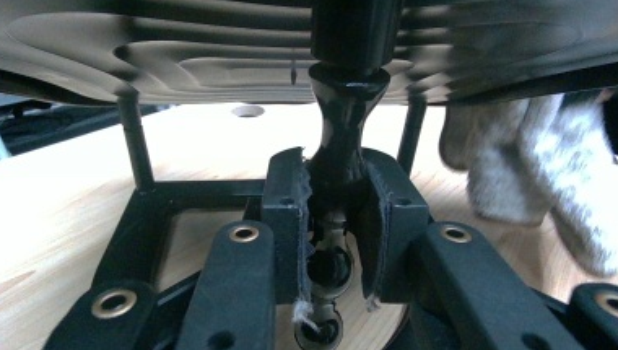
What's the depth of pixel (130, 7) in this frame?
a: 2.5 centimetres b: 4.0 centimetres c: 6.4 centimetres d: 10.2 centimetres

c: 6.4 centimetres

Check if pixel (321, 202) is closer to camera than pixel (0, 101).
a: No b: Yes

b: Yes

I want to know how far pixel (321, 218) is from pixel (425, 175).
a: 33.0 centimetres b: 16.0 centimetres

a: 33.0 centimetres

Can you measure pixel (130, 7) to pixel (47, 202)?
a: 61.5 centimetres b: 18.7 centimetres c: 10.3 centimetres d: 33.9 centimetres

d: 33.9 centimetres

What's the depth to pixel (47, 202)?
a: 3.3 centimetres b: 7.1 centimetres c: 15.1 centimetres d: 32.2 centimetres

d: 32.2 centimetres

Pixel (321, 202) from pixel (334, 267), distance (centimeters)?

1.8 centimetres

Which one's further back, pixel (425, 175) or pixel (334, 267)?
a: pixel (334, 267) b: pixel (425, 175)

b: pixel (425, 175)

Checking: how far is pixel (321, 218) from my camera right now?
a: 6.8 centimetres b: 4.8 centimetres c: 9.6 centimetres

c: 9.6 centimetres

